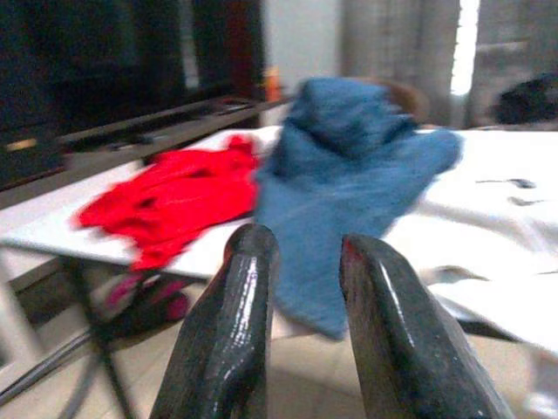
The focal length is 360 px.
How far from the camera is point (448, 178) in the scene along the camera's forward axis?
42.1 centimetres

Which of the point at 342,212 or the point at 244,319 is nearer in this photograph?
the point at 244,319

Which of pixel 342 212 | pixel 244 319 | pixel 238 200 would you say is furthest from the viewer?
pixel 238 200

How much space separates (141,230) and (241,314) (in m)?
0.421

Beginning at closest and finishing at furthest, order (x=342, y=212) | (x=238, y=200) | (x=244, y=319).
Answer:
(x=244, y=319)
(x=342, y=212)
(x=238, y=200)

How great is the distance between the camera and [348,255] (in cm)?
8.2

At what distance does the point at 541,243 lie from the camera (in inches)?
12.81

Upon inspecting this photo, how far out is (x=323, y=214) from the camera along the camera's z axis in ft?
1.157

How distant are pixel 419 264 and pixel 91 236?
40.8 cm

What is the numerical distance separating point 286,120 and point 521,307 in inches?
14.30

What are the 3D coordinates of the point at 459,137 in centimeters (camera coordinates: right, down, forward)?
(23.7, -9.5, 47.1)

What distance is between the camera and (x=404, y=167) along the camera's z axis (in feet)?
1.333

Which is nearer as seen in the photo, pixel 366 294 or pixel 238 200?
pixel 366 294

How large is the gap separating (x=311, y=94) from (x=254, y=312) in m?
0.447

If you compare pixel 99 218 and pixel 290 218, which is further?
pixel 99 218

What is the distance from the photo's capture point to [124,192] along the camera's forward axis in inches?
20.84

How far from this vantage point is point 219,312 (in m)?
0.064

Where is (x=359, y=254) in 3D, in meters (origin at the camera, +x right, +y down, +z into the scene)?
(0.017, 0.010, 0.078)

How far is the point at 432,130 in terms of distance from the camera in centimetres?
47.1

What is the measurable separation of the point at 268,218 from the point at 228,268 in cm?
29.7

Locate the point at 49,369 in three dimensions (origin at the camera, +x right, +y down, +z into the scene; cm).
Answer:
(-71.9, 49.7, 109.3)

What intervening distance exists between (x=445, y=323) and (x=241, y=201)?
0.434 metres

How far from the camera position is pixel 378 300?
0.068 meters
